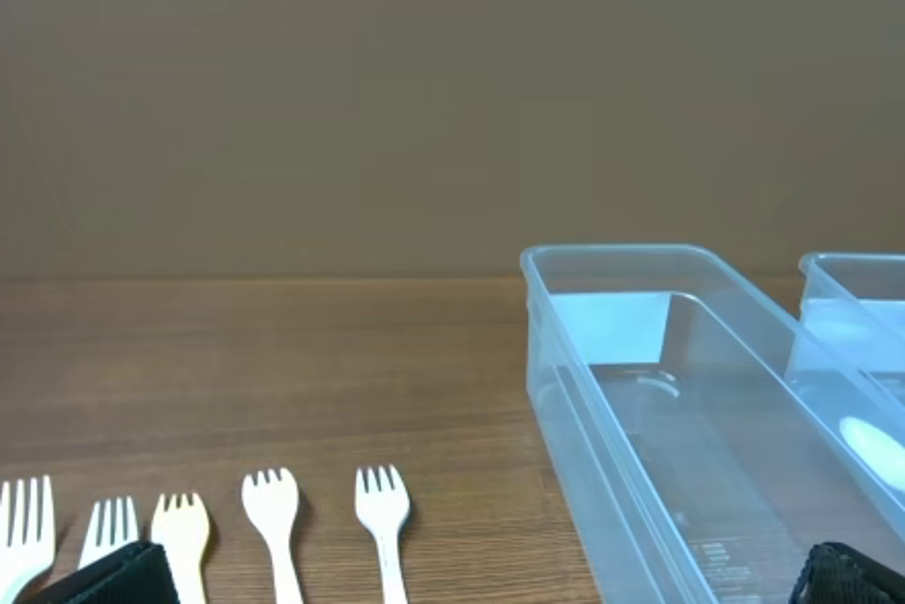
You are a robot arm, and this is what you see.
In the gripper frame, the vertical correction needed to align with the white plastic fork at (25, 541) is 16.1 centimetres down.
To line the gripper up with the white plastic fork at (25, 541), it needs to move 23.1 centimetres to the left.
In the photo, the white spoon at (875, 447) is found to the right of the gripper.
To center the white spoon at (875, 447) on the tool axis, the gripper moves 19.3 centimetres to the right and 12.2 centimetres down.
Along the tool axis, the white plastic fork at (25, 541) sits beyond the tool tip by 17.7 centimetres.
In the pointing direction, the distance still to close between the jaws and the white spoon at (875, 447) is 20.4 centimetres.
